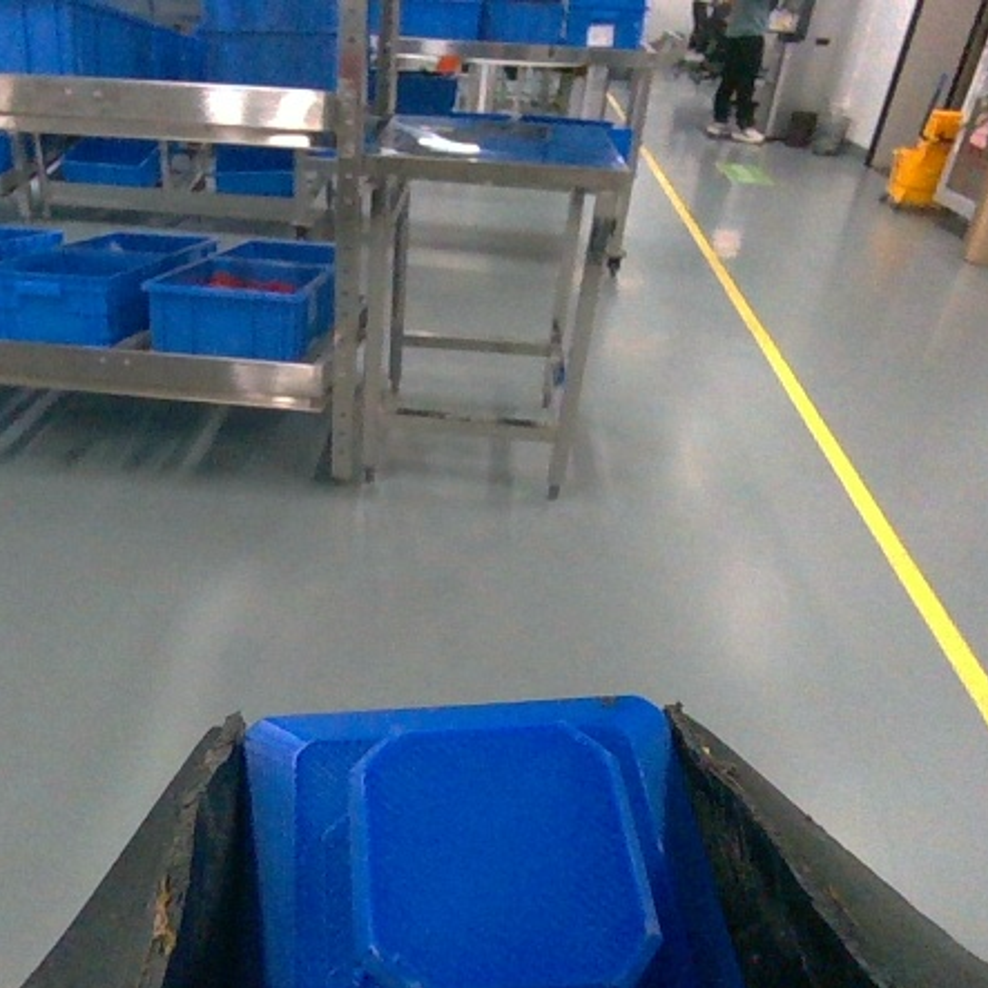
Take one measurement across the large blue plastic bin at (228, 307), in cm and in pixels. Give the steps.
Real span ≈ 35.7 cm
Edges: (151, 301), (315, 315)
Apparent span = sqrt((315 - 151)^2 + (315 - 301)^2) = 165 px
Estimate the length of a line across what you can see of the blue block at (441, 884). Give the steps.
Real span ≈ 4.0 cm
Edges: (257, 884), (712, 884)
Apparent span = 712 - 257 = 455 px
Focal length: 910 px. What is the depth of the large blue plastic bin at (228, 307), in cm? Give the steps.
Depth = focal length * real span / apparent span = 910 * 35.7 / 165 = 196.9 cm
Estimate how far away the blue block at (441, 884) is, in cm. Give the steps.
Depth = focal length * real span / apparent span = 910 * 4.0 / 455 = 8.0 cm
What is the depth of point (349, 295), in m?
2.001
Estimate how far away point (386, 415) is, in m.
2.205
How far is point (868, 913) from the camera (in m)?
0.068
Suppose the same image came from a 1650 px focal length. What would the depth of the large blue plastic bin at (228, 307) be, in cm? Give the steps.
Depth = focal length * real span / apparent span = 1650 * 35.7 / 165 = 357.0 cm
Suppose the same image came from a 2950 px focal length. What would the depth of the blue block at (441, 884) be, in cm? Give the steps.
Depth = focal length * real span / apparent span = 2950 * 4.0 / 455 = 25.9 cm
